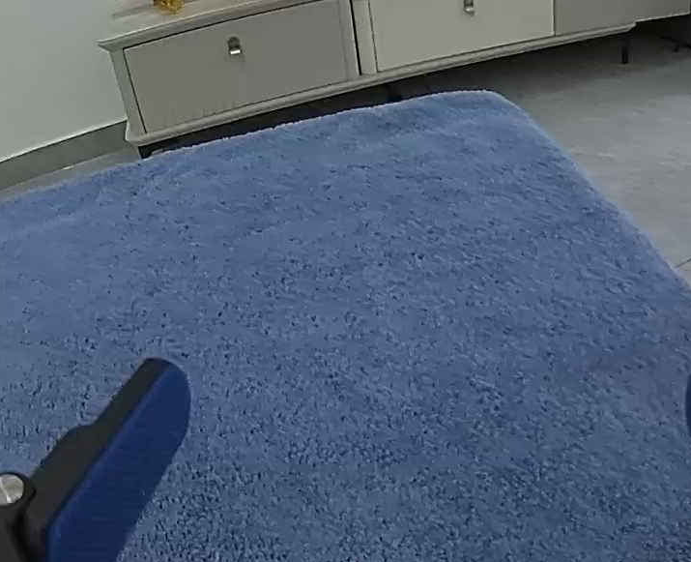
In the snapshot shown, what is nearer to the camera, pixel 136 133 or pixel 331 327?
pixel 331 327

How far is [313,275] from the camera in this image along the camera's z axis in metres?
0.371

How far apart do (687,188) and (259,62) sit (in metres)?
1.085

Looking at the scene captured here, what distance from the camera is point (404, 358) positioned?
0.305 metres

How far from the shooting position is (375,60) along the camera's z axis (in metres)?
1.515

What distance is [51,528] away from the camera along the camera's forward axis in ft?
0.220

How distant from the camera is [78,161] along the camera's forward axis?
67.85 inches

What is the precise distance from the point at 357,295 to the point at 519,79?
1.599 meters

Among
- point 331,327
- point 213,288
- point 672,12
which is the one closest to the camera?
point 331,327

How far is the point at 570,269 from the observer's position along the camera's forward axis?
0.330 metres

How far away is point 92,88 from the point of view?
63.25 inches

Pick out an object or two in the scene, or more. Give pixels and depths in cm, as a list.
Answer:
- blue towel (294, 359): 31.9 cm
- low cabinet (400, 20): 146.6 cm

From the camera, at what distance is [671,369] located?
260 mm

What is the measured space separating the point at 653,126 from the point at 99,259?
1.433 metres

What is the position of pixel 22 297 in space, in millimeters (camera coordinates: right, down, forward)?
(-246, 21, 404)

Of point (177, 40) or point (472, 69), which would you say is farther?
point (472, 69)

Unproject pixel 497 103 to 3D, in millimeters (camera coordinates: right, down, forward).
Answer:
(136, -159, 507)

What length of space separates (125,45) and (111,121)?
16.77 inches
